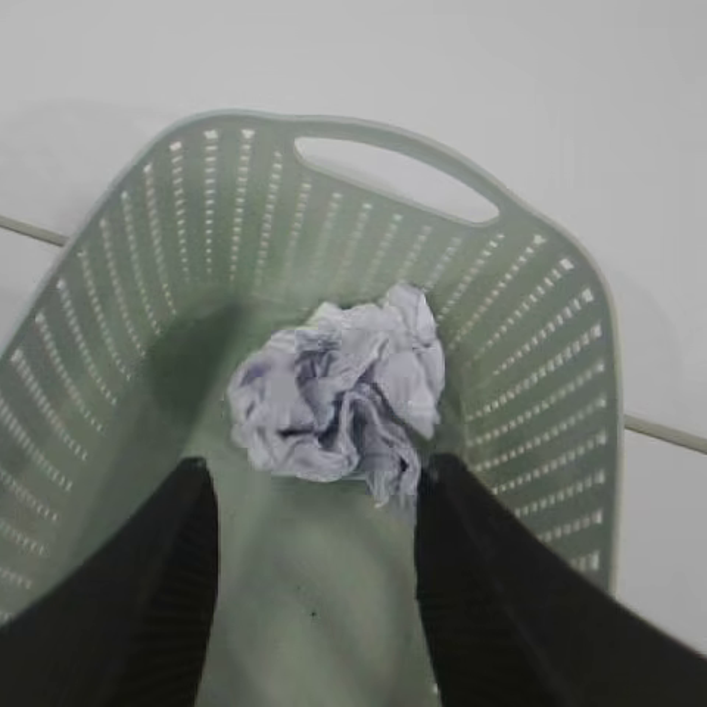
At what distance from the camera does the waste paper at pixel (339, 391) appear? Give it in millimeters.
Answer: Depth: 237 mm.
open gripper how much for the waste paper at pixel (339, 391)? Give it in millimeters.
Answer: 66 mm, roughly.
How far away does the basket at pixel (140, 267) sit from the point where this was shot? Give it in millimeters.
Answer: It's about 236 mm away.
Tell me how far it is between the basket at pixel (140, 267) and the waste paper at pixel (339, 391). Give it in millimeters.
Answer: Around 76 mm.
